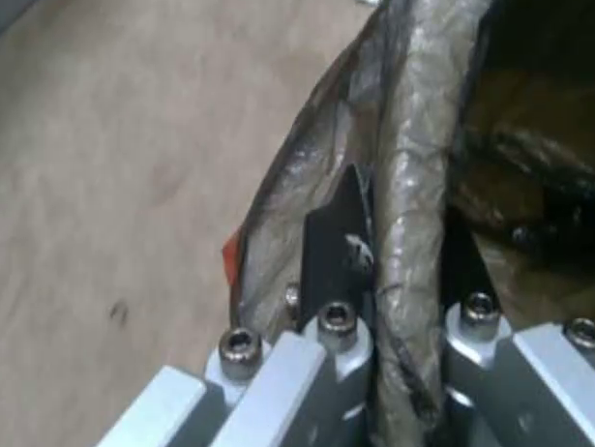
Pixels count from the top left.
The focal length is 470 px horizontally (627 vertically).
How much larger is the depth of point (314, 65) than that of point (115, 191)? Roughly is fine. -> It's 8 centimeters deeper.
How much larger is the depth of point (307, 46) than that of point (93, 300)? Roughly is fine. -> It's 14 centimeters deeper.
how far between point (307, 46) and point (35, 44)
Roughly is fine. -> The distance is about 33 centimeters.
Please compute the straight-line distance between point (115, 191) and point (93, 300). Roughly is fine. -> 9 centimeters or so.
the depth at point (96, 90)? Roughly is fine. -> That's 56 centimeters.
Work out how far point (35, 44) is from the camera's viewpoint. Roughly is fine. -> Its depth is about 58 centimeters.
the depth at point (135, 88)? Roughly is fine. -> Depth: 56 centimeters.
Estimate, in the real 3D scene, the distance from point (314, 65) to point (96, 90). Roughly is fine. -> Approximately 26 centimeters.
